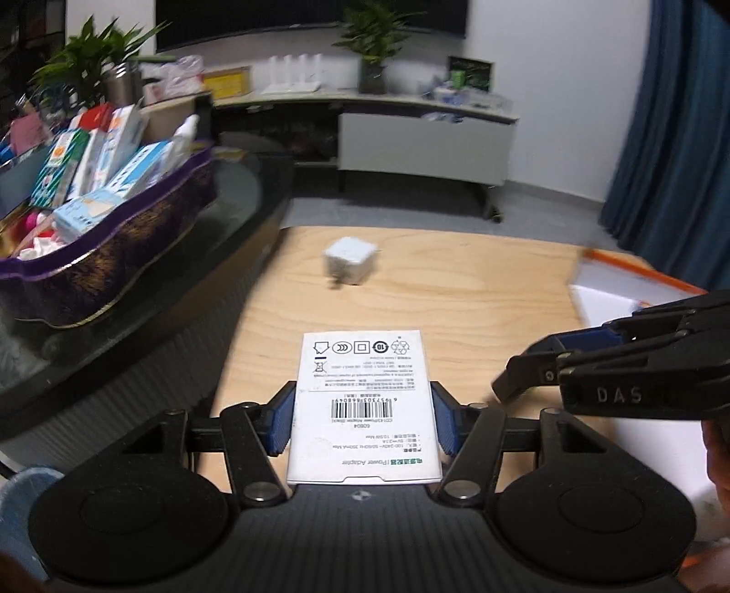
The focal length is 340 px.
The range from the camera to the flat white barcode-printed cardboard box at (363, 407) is 130 millimetres.
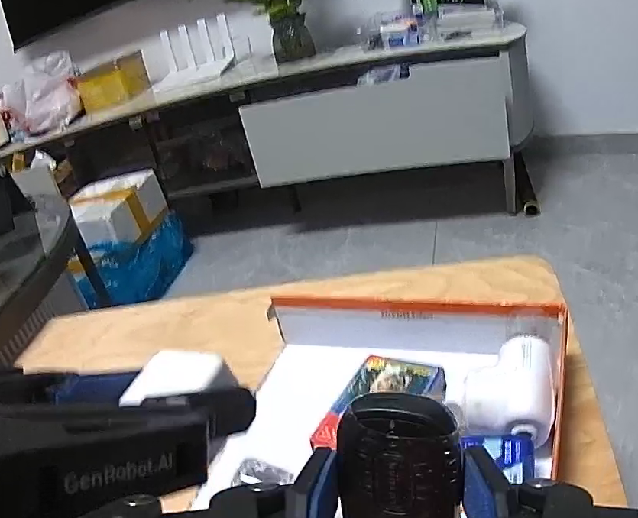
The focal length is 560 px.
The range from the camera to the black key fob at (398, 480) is 118 millimetres.
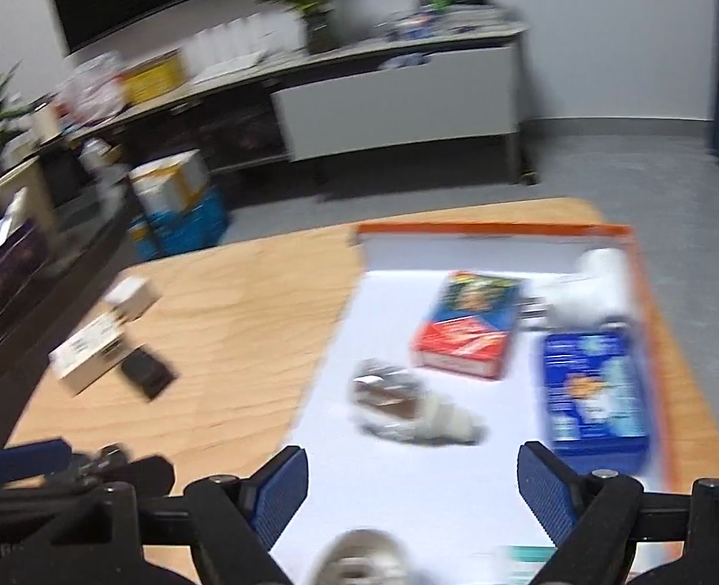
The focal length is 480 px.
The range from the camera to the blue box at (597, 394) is 244 millimetres.
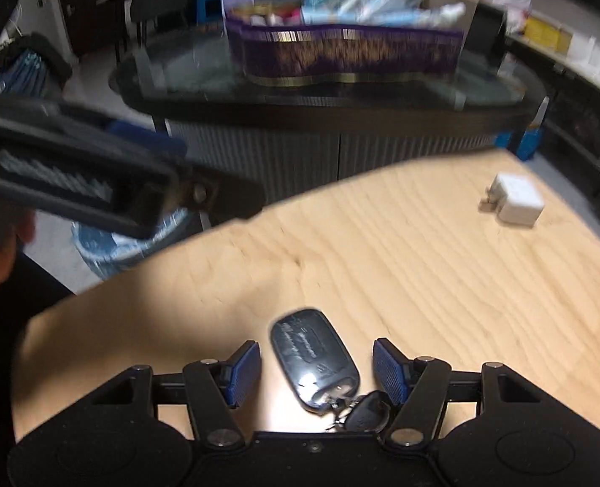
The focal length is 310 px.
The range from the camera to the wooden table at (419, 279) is 195 millimetres.
